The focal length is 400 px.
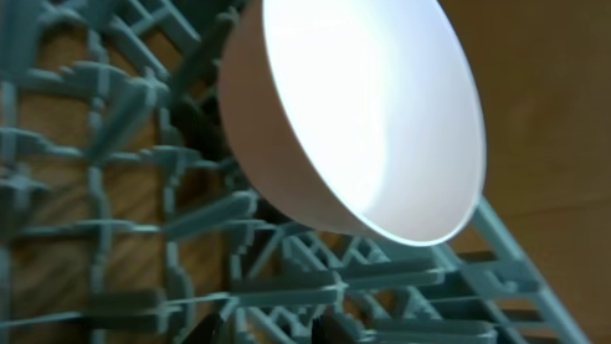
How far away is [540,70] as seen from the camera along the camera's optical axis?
0.35 metres

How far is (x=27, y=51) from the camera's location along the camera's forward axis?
0.16 m

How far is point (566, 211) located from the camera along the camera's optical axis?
0.41m

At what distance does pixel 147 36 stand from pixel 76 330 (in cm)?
16.5

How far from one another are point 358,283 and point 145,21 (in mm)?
200

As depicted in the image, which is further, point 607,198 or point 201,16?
point 607,198

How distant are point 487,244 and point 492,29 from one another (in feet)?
0.65

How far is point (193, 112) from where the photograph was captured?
0.740 feet

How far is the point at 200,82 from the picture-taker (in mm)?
229

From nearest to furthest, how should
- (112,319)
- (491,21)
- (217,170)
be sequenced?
(112,319) → (217,170) → (491,21)

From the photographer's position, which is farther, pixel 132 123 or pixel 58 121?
pixel 58 121

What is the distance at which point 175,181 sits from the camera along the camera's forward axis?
21.1 cm

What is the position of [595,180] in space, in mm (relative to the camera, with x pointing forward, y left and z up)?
(379, -256, -8)

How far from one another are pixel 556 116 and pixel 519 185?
0.08 metres

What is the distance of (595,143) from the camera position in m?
0.36

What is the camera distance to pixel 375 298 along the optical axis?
0.959ft

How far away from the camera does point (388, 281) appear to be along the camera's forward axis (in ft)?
0.75

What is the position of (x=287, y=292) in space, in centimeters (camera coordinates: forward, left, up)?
(17.9, 0.8, -5.4)

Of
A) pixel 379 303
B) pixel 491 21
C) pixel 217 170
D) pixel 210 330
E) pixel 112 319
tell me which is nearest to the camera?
pixel 210 330

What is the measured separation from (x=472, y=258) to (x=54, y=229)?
0.24 meters

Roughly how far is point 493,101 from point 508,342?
209 mm

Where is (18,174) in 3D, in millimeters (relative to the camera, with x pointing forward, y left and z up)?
(163, 125, -1)

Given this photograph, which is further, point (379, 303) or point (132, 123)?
point (379, 303)
